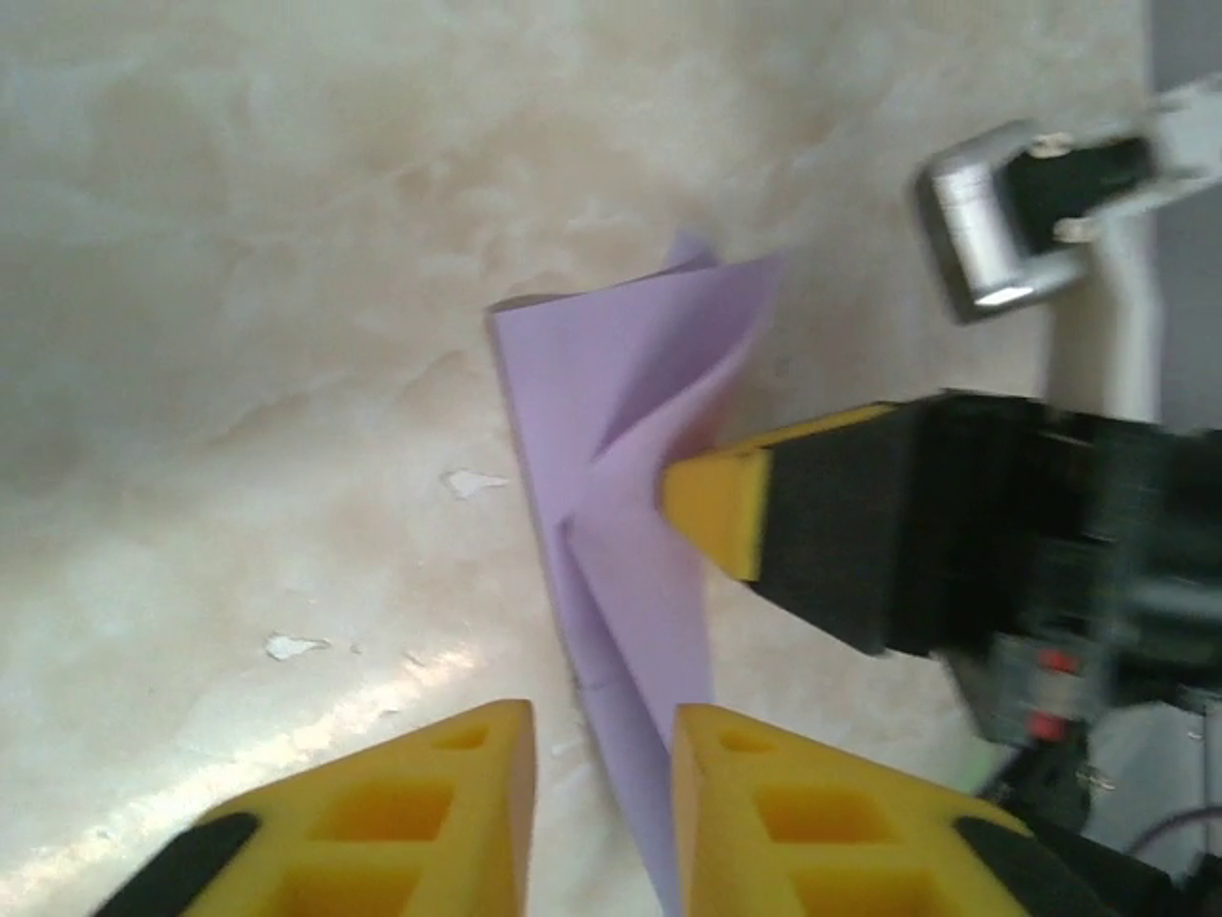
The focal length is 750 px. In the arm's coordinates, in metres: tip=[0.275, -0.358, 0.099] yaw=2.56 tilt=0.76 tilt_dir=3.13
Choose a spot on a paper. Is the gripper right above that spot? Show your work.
Paper: at (617, 373)
Where the gripper would land: (351, 600)
Gap right in the picture ≈ 0.071 m
Gap up in the picture ≈ 0.050 m
Picture right, in the arm's axes = (cos(yaw), sin(yaw)) = (cos(2.56), sin(2.56)) = (-0.836, 0.549)
Picture up, in the arm's axes = (-sin(yaw), cos(yaw)) = (-0.549, -0.836)
Move = gap right × picture right + gap up × picture up = 0.071 × (-0.836, 0.549) + 0.050 × (-0.549, -0.836) = (-0.087, -0.003) m
New position = tip + move = (0.275, -0.358) + (-0.087, -0.003) = (0.188, -0.361) m
Distance to move = √((-0.087)² + (-0.003)²) = 0.087 m
Lined up (within 0.02 m)? 0.087 ≥ 0.02, so no
